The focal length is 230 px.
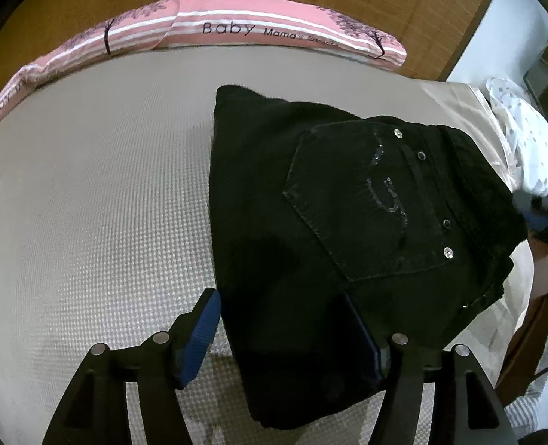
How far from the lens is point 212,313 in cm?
9.7

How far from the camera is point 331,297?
11.1 cm

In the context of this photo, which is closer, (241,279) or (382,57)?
(241,279)

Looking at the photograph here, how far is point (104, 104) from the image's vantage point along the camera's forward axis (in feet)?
0.675

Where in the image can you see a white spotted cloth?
[529, 147]

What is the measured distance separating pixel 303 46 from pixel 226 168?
42.3 centimetres

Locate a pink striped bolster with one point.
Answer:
(240, 28)

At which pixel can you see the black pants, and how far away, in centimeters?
[334, 241], 12.4 centimeters

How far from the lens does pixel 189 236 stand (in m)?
0.146

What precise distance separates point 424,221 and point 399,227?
0.027 m

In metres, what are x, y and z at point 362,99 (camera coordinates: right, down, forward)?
(0.135, -0.192, 0.302)

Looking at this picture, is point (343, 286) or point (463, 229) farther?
point (463, 229)

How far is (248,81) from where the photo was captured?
0.866 feet

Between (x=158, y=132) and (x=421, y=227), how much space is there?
0.780ft

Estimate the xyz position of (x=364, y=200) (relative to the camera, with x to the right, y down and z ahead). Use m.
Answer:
(0.057, -0.014, 0.138)

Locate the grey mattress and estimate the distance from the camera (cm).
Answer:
(91,222), 13.5 cm

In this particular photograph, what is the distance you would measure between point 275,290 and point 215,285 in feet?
0.136

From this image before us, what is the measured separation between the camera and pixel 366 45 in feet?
1.241

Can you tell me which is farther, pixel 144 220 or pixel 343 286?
pixel 144 220

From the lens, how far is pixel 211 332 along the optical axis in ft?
0.302

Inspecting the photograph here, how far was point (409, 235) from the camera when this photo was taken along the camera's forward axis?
13.3cm
